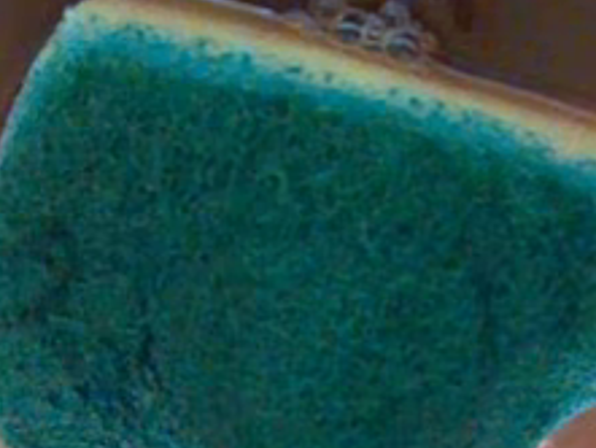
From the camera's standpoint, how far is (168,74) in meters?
0.087

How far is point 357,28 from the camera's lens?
0.090 metres

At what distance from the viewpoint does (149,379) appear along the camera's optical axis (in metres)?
0.094

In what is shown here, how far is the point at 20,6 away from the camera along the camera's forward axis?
9.0 centimetres

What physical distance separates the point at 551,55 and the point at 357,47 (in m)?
0.020

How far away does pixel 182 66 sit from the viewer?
87mm

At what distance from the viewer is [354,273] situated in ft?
0.295

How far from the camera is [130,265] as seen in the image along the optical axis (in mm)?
93

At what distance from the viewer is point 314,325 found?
0.091m

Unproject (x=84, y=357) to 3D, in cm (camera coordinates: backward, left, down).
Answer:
(-9.5, 2.3, 1.5)

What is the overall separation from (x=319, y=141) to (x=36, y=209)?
31 millimetres

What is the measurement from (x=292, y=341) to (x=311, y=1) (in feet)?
0.113

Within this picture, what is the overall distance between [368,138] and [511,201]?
0.63 inches

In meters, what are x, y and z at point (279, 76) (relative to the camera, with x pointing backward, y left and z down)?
(-0.087, 0.002, -0.014)

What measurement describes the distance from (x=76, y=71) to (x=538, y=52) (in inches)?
1.84

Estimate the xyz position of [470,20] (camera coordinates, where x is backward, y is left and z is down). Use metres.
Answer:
(-0.090, -0.017, -0.021)

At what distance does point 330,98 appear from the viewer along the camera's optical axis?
0.285 feet
